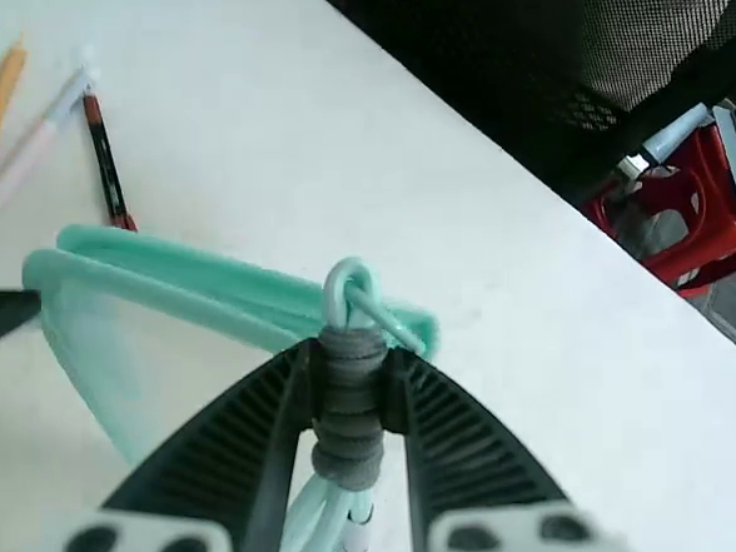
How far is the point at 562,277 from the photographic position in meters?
0.48

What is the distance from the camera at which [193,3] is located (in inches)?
17.98

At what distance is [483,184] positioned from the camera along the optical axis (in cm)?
48.6

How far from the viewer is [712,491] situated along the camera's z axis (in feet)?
1.49

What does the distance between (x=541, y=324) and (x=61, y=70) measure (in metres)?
0.40

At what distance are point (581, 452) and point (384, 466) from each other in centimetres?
15.6

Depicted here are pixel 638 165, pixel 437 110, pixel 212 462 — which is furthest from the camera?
pixel 638 165

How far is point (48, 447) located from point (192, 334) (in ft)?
0.32

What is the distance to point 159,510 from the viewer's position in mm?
84

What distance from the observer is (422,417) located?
108 millimetres

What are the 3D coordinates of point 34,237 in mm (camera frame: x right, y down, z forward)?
(-207, -24, 354)

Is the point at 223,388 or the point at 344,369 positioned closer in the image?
the point at 344,369

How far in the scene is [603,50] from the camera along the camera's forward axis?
0.66 metres

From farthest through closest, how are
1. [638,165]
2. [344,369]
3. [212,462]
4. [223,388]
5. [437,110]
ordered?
1. [638,165]
2. [437,110]
3. [223,388]
4. [344,369]
5. [212,462]

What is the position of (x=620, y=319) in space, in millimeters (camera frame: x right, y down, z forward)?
(216, 37, 482)

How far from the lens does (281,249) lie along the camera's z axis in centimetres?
40.3

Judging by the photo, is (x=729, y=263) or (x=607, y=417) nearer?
(x=607, y=417)

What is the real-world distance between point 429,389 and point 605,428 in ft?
1.24

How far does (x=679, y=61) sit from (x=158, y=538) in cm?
69.6

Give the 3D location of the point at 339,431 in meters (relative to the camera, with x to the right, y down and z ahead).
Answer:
(-0.007, 0.037, 0.137)

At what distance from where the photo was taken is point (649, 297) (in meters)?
0.50

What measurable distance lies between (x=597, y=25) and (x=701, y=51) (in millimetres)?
117
